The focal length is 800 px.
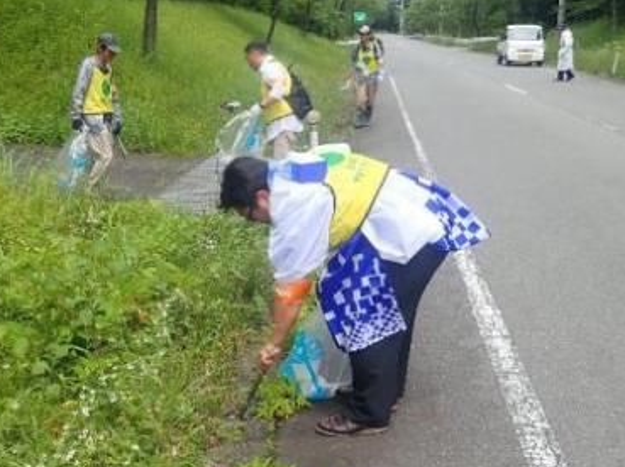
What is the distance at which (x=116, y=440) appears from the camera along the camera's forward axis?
337 centimetres

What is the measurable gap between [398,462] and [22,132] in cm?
886

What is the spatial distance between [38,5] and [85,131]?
8467mm

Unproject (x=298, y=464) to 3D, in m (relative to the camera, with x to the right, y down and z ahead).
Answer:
(-0.07, 1.06, 3.67)

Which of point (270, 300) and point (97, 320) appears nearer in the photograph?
point (97, 320)

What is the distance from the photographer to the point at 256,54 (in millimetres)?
8000

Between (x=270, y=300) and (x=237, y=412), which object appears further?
(x=270, y=300)

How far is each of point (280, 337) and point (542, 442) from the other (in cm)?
134

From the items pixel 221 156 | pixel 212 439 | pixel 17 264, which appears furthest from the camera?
pixel 221 156

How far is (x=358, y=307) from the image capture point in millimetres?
3811

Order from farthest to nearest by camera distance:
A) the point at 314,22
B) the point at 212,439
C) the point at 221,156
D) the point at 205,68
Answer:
the point at 314,22 > the point at 205,68 > the point at 221,156 > the point at 212,439

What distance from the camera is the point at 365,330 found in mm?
3806

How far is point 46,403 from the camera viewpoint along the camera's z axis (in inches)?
143

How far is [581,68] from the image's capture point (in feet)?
105

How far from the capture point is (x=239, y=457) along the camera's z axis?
12.0ft

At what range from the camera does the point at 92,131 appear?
787 cm

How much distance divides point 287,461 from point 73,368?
1193mm

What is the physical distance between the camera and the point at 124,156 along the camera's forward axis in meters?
10.7

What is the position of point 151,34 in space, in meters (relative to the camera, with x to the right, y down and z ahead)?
(-2.86, -3.54, 14.06)

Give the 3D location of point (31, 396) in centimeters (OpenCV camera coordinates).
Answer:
(-132, 77, 362)

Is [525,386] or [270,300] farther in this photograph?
[270,300]

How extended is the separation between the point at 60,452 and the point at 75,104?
5216 mm

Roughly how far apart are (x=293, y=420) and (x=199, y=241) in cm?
219
